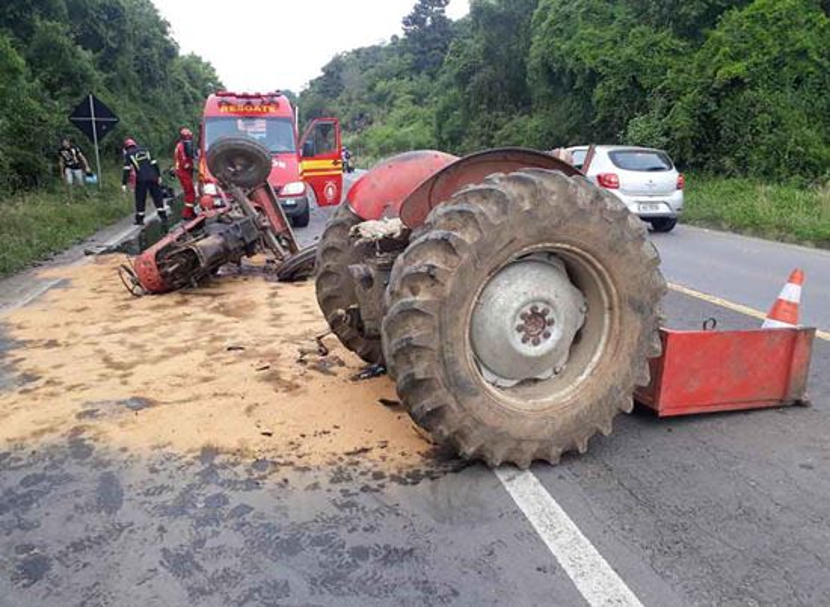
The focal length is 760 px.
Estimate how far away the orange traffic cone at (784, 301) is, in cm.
446.1
